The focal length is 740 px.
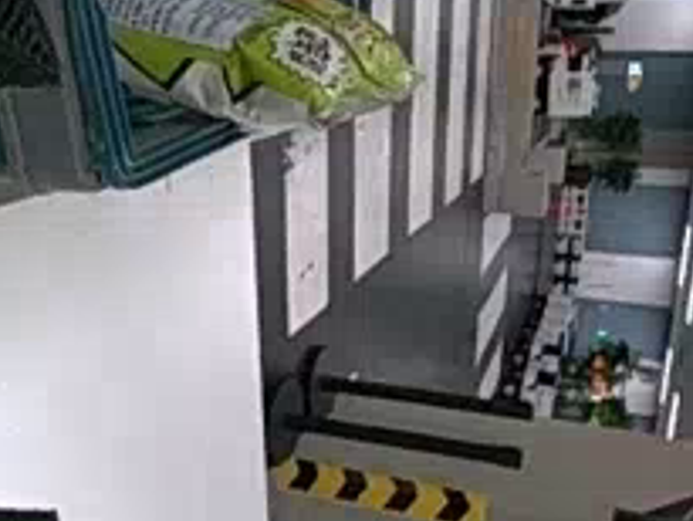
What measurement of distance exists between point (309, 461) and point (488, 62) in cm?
441.3

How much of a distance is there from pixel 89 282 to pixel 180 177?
134mm

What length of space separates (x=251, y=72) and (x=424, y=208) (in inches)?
169.52

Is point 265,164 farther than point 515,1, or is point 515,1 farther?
point 515,1

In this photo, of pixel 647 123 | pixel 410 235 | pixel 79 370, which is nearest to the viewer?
pixel 79 370

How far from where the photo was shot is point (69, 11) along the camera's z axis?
242 mm

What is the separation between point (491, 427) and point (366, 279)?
0.939 m

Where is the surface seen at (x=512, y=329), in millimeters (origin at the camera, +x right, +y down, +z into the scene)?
(2356, 998, 10479)

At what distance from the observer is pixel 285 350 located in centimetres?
277.3

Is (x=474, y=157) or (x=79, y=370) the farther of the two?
(x=474, y=157)

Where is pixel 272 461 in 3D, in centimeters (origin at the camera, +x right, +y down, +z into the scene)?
(-27.7, 75.2, 269.4)

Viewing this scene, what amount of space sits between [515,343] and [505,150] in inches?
186.15

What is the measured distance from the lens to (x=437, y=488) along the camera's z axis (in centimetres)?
256.8

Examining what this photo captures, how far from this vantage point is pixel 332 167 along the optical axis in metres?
3.046

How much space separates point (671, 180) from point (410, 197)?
1133.8 cm

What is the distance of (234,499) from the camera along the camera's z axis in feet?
2.410

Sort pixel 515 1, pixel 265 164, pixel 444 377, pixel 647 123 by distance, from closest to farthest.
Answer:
pixel 265 164 → pixel 444 377 → pixel 515 1 → pixel 647 123

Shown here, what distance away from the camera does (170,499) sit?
62.2cm

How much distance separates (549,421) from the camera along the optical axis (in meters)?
3.190

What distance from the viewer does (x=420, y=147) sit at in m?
4.350

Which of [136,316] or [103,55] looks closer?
[103,55]

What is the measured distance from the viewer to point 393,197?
395.0 centimetres

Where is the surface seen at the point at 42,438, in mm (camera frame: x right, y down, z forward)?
(-199, 116, 468)
